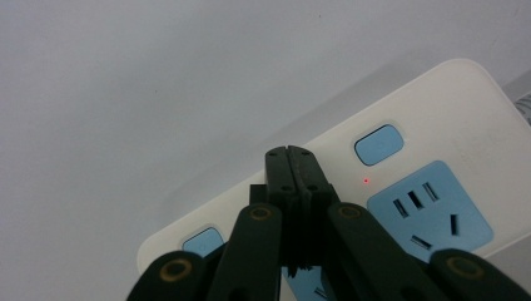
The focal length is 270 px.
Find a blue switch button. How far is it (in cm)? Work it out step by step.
Pixel: (378, 146)
Edges: (358, 157), (399, 133)
Apparent span = √((399 − 358)² + (157 − 133)²) = 48 px
Real span ≈ 1.9 cm
Distance from the camera = focal length × real span ÷ apparent span = 270 × 1.9 ÷ 48 = 10.7 cm
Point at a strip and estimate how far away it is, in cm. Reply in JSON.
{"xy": [437, 113], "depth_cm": 10.6}
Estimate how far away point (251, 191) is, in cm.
9.0
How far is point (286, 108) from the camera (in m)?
0.145
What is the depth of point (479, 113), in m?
0.104
